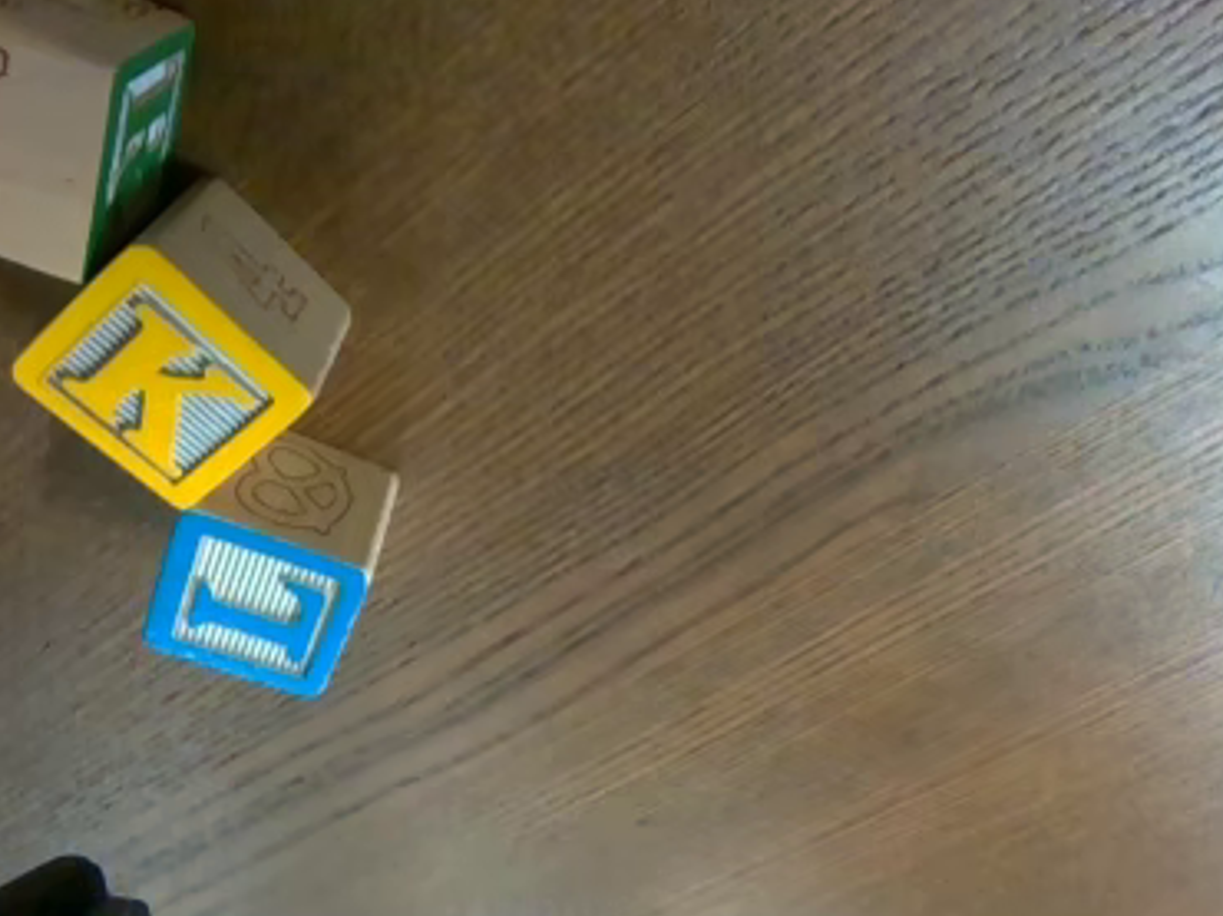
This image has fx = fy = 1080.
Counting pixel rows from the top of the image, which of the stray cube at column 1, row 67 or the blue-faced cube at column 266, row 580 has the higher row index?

The blue-faced cube.

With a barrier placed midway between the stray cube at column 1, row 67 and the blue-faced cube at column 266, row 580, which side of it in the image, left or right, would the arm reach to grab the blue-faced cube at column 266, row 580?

Right.

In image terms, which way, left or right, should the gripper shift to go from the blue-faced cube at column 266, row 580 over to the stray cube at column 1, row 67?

Left.

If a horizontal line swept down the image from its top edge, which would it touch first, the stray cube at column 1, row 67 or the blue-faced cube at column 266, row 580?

The stray cube.

